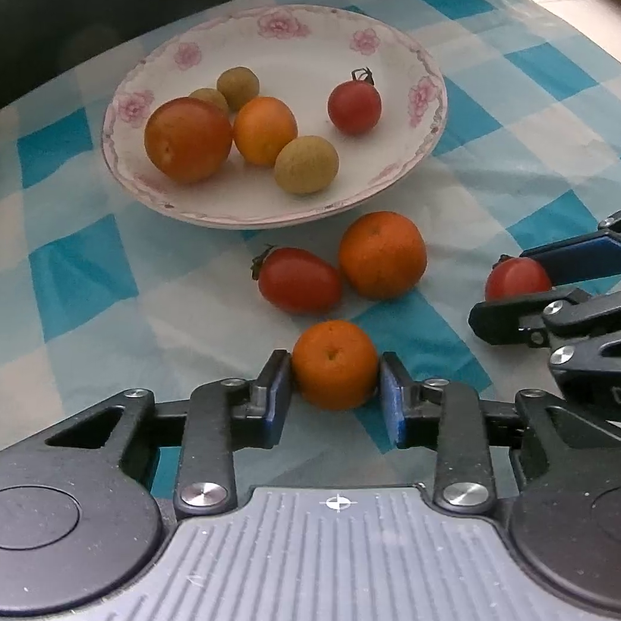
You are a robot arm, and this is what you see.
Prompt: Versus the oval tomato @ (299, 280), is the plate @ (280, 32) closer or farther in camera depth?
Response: Farther

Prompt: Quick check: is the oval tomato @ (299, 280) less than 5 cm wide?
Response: Yes

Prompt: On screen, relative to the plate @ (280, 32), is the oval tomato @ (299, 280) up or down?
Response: Down

